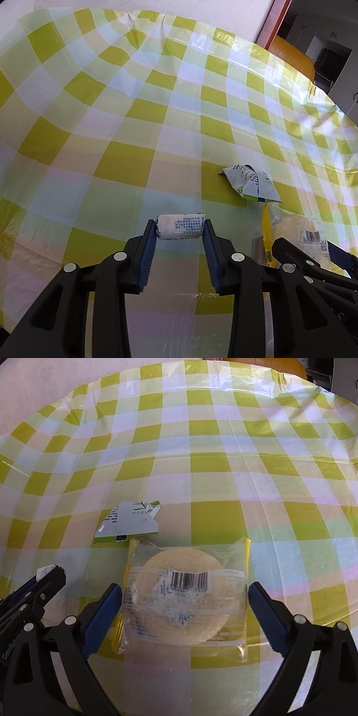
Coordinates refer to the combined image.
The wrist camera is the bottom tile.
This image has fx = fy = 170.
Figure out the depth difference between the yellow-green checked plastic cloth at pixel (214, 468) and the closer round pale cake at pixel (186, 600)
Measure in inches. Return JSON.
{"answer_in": 4.8}
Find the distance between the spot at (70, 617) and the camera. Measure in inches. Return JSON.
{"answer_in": 2.6}
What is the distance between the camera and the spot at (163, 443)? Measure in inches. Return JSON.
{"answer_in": 10.6}
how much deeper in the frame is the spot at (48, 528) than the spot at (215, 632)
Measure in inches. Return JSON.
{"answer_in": 4.6}
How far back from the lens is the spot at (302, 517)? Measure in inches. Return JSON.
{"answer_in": 6.3}
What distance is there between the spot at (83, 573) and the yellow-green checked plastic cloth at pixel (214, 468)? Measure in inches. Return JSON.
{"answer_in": 8.3}
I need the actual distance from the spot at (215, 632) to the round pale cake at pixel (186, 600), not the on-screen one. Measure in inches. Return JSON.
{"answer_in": 1.0}
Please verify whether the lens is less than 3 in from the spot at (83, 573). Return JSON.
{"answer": false}
